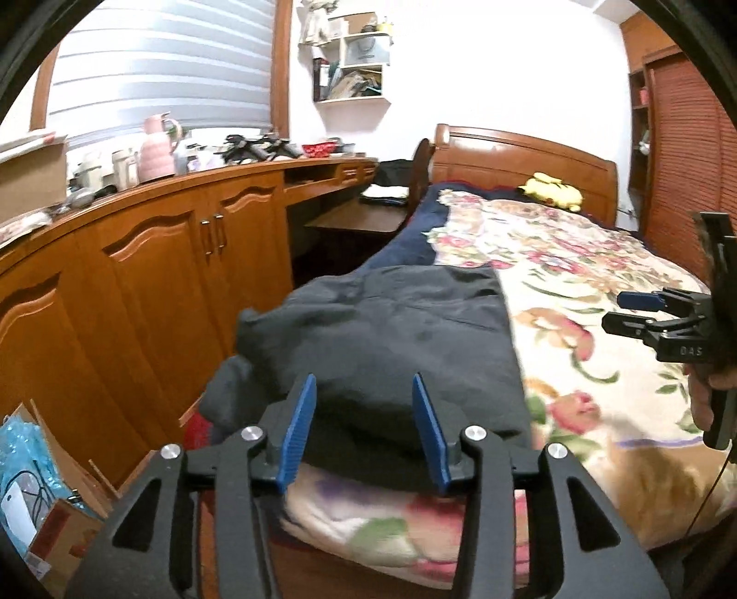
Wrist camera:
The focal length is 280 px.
Depth estimate for the headboard, please. Roughly is fine.
Answer:
about 62 in
Point to a yellow plush toy, then give the depth in inches.
Answer:
column 550, row 189, 56 in
I need to know which is nearer the camera, the desk shelf at pixel column 359, row 217 or point column 278, row 343.
Answer:
point column 278, row 343
Where in the image can you see the floral blanket?
Answer:
column 576, row 258
